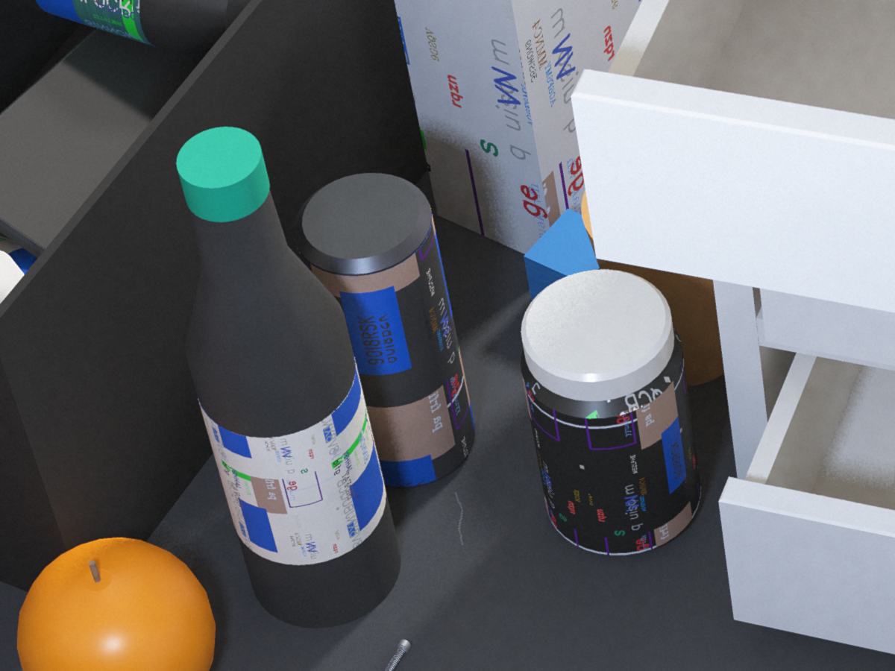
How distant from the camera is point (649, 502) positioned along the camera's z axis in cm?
139.1

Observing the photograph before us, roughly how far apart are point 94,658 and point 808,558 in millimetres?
266

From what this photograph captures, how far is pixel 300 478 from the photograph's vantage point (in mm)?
1348

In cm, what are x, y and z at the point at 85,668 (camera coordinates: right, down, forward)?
(-13.4, 12.3, 134.6)

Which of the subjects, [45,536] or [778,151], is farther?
[45,536]

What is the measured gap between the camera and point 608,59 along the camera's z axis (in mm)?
1494

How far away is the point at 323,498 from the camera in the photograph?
136.0cm

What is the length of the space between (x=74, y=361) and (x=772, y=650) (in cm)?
28.6

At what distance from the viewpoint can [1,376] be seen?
1.331m

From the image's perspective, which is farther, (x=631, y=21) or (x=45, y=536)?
(x=631, y=21)

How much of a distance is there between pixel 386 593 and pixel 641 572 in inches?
3.94

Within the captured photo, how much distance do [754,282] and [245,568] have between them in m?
0.389

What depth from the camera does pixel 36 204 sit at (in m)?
1.471

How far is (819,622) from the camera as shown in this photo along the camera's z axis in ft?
4.428

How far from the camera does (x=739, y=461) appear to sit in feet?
4.648

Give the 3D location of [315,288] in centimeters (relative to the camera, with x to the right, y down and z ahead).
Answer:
(-4.8, -1.7, 131.6)
